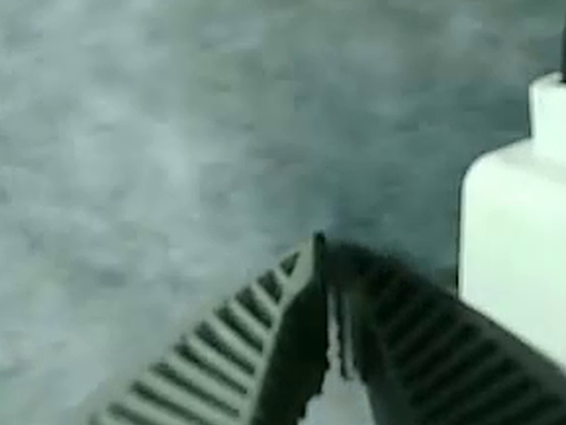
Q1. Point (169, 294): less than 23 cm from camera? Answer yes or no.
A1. yes

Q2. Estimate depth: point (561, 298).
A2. roughly 9.6 cm

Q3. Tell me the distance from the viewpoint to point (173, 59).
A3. roughly 11.2 cm

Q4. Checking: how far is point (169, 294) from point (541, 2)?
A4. roughly 6.3 cm

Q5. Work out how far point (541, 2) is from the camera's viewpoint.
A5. roughly 10.4 cm

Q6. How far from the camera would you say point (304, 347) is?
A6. roughly 11.1 cm

